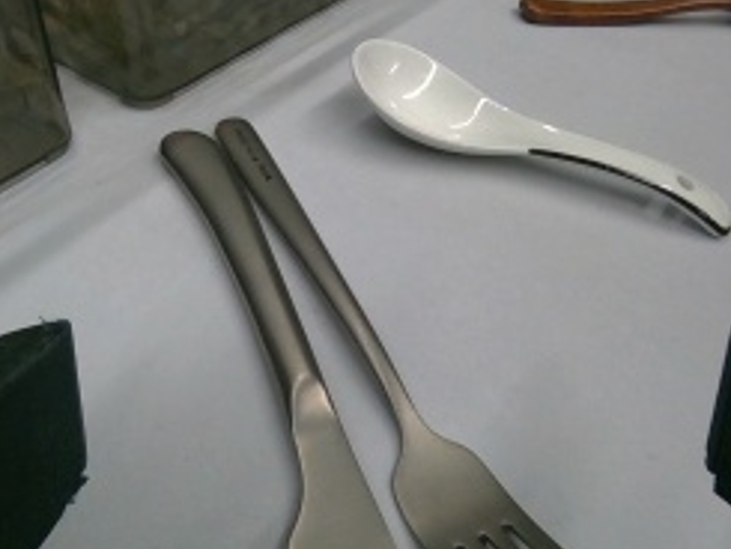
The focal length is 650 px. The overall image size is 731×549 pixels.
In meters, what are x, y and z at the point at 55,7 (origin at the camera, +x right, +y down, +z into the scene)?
(-0.105, -0.091, 0.216)

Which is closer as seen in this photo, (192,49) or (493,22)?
(192,49)

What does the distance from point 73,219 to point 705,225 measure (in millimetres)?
195

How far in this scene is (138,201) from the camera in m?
0.19

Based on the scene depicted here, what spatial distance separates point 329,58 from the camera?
261 millimetres

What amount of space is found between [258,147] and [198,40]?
5.0 cm

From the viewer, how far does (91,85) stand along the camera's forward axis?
0.23m

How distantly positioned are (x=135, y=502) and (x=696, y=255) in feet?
0.58

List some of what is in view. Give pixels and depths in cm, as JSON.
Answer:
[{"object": "knife", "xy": [293, 392], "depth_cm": 14.9}]

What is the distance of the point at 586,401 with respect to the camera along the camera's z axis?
0.16 meters

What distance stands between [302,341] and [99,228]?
72mm

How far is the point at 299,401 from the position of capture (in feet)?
0.49

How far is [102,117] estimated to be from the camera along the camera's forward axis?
21.8cm

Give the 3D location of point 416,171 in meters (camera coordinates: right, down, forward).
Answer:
(0.017, -0.034, 0.217)

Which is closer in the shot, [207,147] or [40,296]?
[40,296]

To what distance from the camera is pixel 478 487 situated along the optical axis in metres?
0.14

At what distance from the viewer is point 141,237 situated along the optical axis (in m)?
0.18
